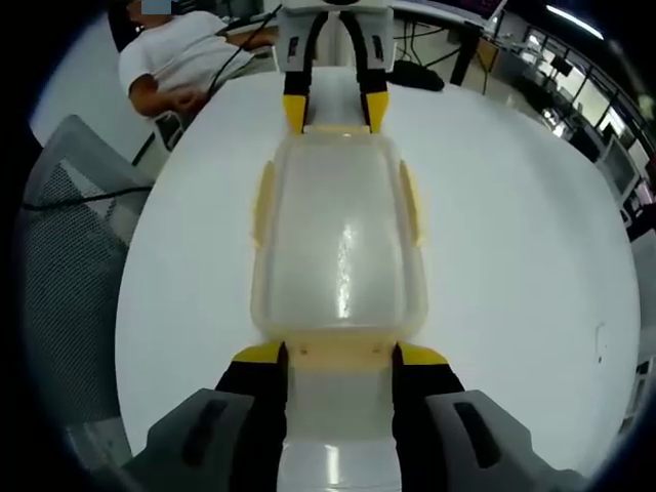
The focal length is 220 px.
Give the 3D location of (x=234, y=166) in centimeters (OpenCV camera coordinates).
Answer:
(-9.7, -7.8, 18.0)

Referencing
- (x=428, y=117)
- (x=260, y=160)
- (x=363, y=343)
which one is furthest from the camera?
(x=428, y=117)

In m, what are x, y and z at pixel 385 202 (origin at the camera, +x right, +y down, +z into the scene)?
(0.038, -0.036, 0.161)

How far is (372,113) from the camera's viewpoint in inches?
6.58

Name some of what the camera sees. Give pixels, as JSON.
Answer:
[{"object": "white shirt", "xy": [179, 62]}, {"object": "mesh chair", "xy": [62, 256]}]

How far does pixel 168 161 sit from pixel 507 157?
1.412 feet

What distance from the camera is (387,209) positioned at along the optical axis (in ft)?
0.520

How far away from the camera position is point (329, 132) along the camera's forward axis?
0.185 m

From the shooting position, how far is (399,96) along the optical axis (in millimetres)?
234

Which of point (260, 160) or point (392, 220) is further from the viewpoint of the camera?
point (260, 160)

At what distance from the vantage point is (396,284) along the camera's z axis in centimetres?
13.7

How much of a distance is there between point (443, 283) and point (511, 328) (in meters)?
0.077

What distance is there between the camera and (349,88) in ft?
0.783

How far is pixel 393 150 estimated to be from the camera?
0.186 m

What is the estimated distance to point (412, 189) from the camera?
0.159m

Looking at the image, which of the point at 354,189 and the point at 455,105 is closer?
the point at 354,189

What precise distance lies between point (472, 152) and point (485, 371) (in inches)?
8.64

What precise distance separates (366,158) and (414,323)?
140 millimetres
